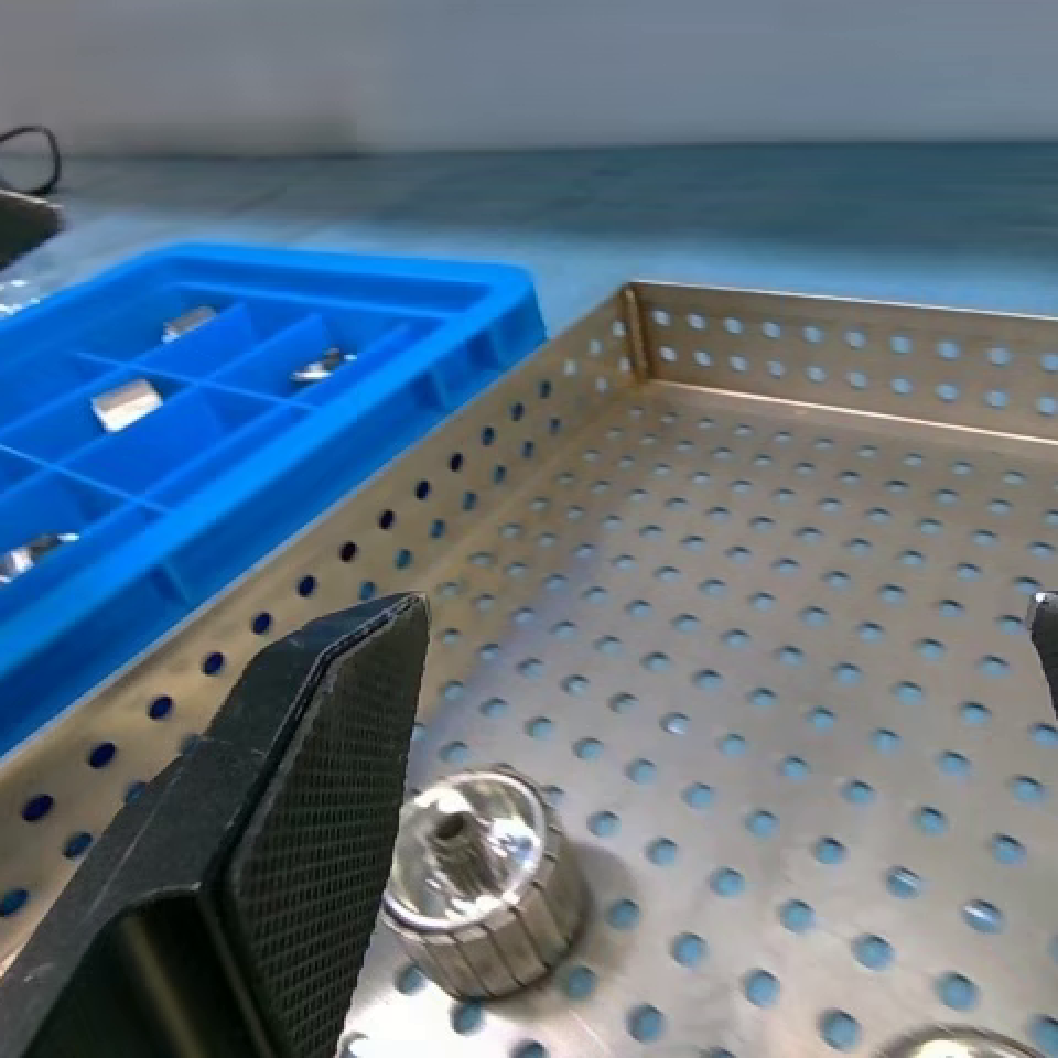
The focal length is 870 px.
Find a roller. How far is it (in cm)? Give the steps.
Pixel: (481, 882)
Endpoints: (426, 787), (530, 983)
Span in the image = √((530 - 426)² + (983 - 787)²) = 222 px
True span ≈ 4.2 cm
Depth = focal length × true span / span in the image = 870 × 4.2 / 222 = 16.5 cm
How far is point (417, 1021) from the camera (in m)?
0.160
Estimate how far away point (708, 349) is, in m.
0.313
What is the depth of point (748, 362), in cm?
30.5
